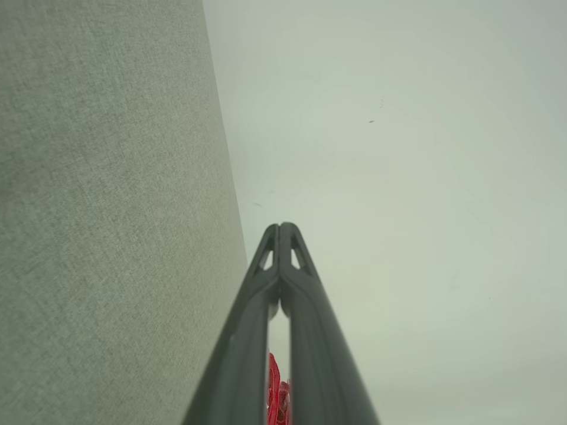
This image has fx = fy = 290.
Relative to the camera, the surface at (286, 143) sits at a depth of 0.47 meters.
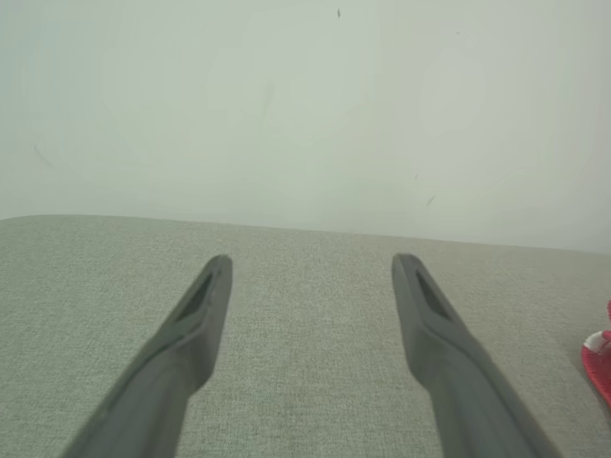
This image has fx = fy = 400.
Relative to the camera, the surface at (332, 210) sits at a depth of 0.64 meters.
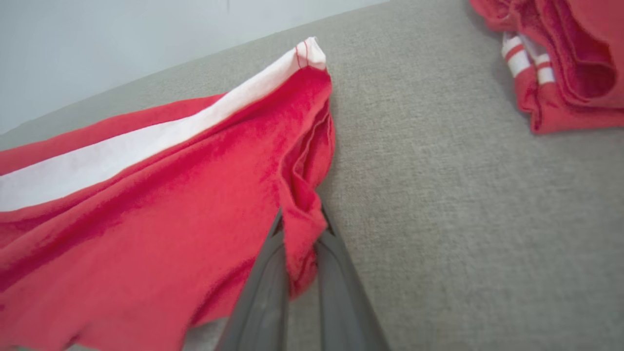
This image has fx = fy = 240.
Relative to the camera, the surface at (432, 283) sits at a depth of 0.10 meters.
